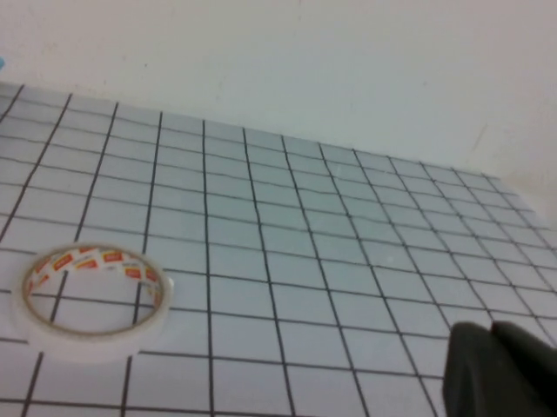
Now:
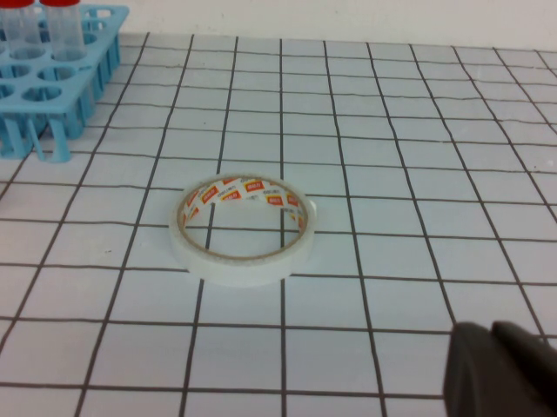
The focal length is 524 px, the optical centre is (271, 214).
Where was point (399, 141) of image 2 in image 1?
[262, 225]
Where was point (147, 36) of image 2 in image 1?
[21, 89]
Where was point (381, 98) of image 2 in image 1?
[250, 182]
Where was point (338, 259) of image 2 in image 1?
[189, 337]
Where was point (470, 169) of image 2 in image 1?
[321, 259]
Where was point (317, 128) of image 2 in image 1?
[186, 203]
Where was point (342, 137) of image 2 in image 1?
[209, 216]
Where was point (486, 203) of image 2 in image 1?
[332, 292]
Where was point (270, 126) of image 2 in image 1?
[139, 196]
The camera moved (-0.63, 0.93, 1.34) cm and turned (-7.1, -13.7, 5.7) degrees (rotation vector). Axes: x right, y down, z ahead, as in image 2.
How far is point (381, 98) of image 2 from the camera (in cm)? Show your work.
Same point in image 1: (250, 182)
Lens distortion: small
Without the rotation = (250, 182) rotated by (7.1, 13.7, -5.7) degrees = (371, 110)
Disparity in y = 110 − 98 = 12 px
Pixels from centre = 110 − 214 = -104 px
Depth = (focal length × move down − pixels from centre × move ahead) ÷ disparity = (524 × 0.93 − (-104) × 1.34) ÷ 12 = (487.32 − (-139.36)) ÷ 12 = 626.68 ÷ 12 = 52.2 cm
